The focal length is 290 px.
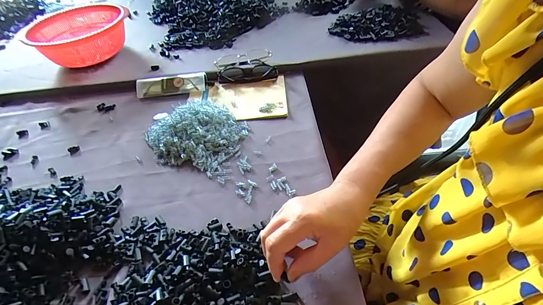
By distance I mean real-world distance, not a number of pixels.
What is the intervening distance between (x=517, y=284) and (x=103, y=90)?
31.06 inches

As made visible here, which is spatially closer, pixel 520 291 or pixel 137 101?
pixel 520 291

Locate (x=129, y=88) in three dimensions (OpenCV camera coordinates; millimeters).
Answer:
(-330, -150, 678)

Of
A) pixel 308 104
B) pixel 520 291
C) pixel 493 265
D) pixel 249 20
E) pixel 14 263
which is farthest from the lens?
pixel 249 20

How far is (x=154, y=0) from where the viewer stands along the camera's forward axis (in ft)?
3.387

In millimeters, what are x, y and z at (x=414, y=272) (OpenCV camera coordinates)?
(169, 141, 343)

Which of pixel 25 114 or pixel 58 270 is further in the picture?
pixel 25 114

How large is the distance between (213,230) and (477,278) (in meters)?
0.304

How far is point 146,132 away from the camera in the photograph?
565 mm

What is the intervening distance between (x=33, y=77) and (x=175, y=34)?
376mm

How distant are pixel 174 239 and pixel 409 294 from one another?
322 millimetres

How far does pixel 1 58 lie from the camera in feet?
2.899

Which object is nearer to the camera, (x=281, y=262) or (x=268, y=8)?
(x=281, y=262)

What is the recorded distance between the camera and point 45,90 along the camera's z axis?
2.291ft

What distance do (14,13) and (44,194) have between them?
905 millimetres

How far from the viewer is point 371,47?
696mm

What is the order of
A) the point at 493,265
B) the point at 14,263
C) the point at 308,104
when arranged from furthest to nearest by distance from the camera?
the point at 308,104 → the point at 14,263 → the point at 493,265

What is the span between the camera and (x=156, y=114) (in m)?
0.610

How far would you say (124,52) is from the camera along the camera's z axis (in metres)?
0.793

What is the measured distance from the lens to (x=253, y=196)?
447mm

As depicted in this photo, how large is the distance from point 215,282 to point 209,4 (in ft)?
2.721

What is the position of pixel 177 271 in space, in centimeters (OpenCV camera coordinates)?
(-11.2, 14.3, 34.8)

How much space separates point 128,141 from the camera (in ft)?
1.838
